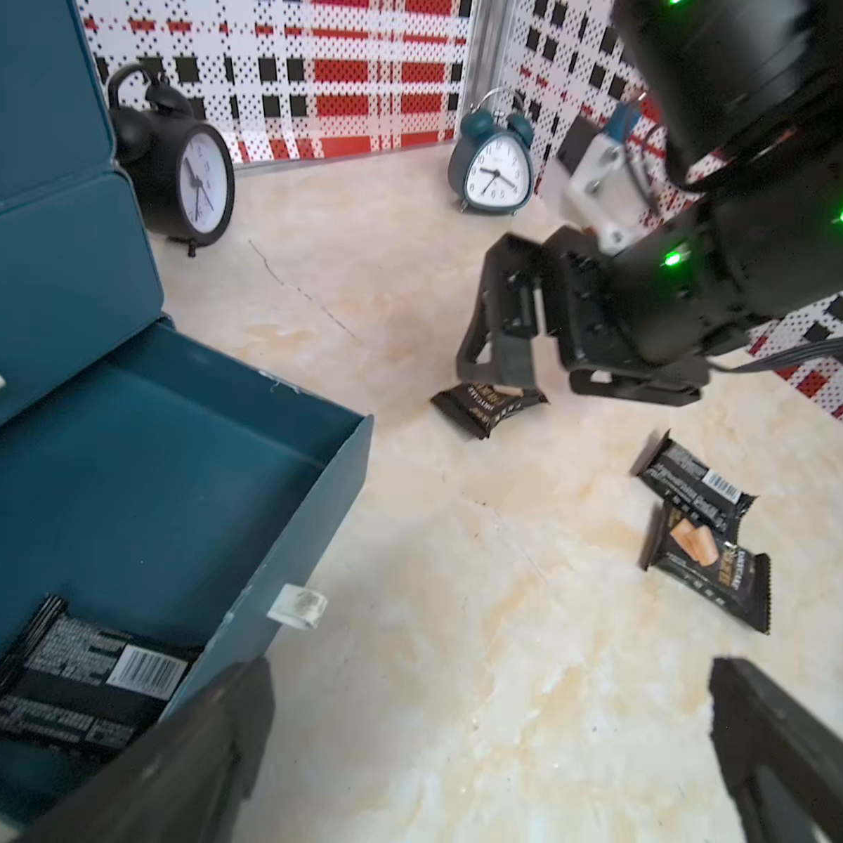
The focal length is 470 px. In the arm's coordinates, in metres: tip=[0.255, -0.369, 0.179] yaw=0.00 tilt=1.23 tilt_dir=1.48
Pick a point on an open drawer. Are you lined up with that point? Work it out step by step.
Open drawer: at (301, 511)
Going straight down, the gripper lands at: (402, 797)
Offset right in the picture ≈ -0.062 m
Offset up in the picture ≈ 0.088 m
Picture right, in the arm's axes = (cos(yaw), sin(yaw)) = (cos(0.00), sin(0.00)) = (1.000, 0.000)
Picture up, in the arm's axes = (-sin(yaw), cos(yaw)) = (0.000, 1.000)
Move = offset right × picture right + offset up × picture up = -0.062 × (1.000, 0.000) + 0.088 × (0.000, 1.000) = (-0.062, 0.088) m
New position = tip + move = (0.255, -0.369) + (-0.062, 0.088) = (0.193, -0.281) m
Length of the move = √((-0.062)² + 0.088²) = 0.108 m
Lined up (within 0.02 m)? 0.108 ≥ 0.02, so no
